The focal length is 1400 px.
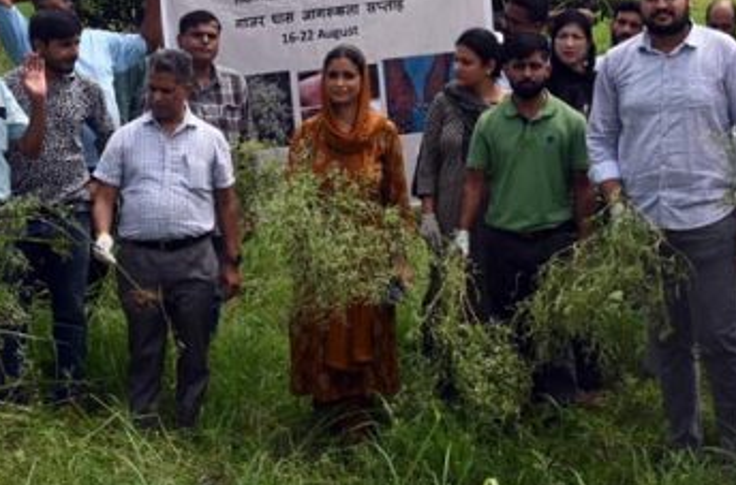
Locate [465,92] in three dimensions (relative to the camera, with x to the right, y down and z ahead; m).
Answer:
(0.38, -0.58, 5.40)

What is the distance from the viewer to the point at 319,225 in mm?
4869

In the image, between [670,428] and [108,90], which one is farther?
[108,90]

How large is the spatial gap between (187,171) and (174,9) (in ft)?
7.05

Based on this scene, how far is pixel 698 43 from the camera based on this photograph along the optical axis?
4.68m

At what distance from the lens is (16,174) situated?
17.9ft

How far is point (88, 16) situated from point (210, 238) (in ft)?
11.0

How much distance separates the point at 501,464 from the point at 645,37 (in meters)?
1.55

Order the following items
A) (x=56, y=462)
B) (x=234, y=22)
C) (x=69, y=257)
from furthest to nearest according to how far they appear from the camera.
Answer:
1. (x=234, y=22)
2. (x=69, y=257)
3. (x=56, y=462)

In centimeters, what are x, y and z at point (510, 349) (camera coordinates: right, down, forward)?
(49, 37, 474)

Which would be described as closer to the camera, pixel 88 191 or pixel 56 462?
pixel 56 462

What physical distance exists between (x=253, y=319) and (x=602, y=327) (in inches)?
66.4

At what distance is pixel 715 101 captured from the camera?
15.3 feet

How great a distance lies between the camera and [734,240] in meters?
4.70

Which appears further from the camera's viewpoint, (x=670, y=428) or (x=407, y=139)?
(x=407, y=139)

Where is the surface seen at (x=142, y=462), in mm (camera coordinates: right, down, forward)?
(-732, 717, 4596)

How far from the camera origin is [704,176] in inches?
183

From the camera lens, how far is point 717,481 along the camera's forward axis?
436 cm

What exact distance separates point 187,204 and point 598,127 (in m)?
1.49

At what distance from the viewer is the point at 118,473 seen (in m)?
4.49

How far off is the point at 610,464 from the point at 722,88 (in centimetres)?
133

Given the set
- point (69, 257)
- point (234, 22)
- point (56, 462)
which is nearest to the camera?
point (56, 462)

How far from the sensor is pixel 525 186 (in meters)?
5.02
